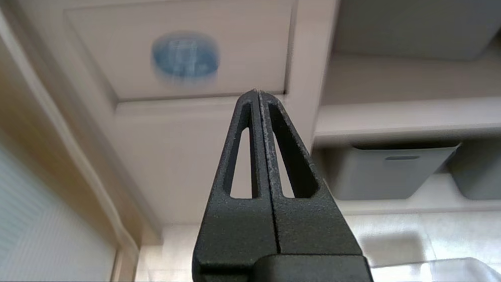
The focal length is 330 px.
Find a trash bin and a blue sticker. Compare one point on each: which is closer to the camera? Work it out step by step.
Trash bin: pixel (500, 166), depth ~ 80.3 cm
Blue sticker: pixel (183, 50), depth ~ 48.9 cm
Comparison: 48.9 < 80.3
Closer to the camera: blue sticker
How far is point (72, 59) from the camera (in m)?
0.48
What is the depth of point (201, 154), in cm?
70.1
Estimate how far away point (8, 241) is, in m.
0.49
